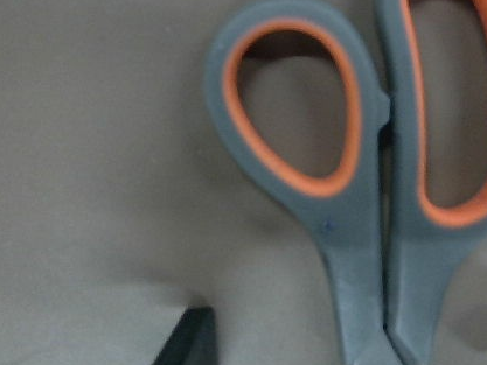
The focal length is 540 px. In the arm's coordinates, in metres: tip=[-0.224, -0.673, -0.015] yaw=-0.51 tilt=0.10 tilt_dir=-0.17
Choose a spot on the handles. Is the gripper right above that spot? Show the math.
Handles: pixel (361, 290)
Going straight down, the gripper lands at: (354, 322)
Offset right in the image ≈ -0.002 m
Offset up in the image ≈ 0.018 m
Image right, in the arm's axes = (cos(yaw), sin(yaw)) = (cos(-0.51), sin(-0.51)) = (0.873, -0.488)
Image up, in the arm's axes = (-sin(yaw), cos(yaw)) = (0.488, 0.873)
Move = offset right × image right + offset up × image up = -0.002 × (0.873, -0.488) + 0.018 × (0.488, 0.873) = (0.007, 0.017) m
Target = tip + move = (-0.224, -0.673) + (0.007, 0.017) = (-0.217, -0.656) m
Distance to move = √(0.007² + 0.017²) = 0.018 m
Lined up (within 0.02 m)? 0.018 < 0.02, so yes
